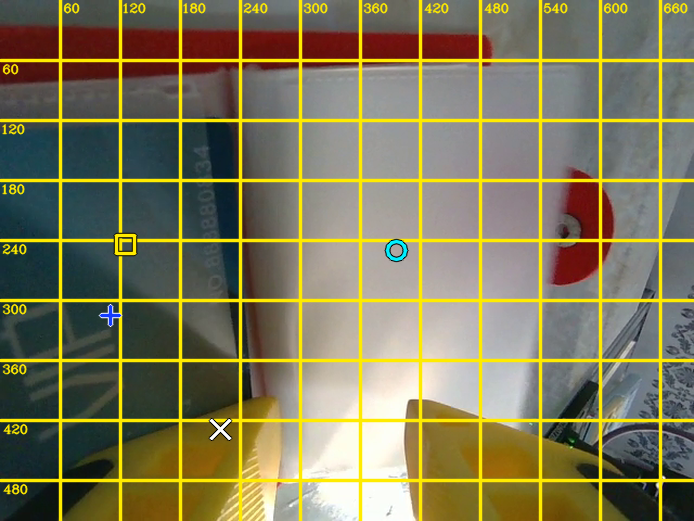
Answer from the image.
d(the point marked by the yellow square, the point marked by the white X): 0.04 m
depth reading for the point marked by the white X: 0.07 m
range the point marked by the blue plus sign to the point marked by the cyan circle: 0.06 m
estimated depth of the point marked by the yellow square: 0.06 m
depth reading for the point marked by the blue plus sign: 0.06 m
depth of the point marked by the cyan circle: 0.10 m
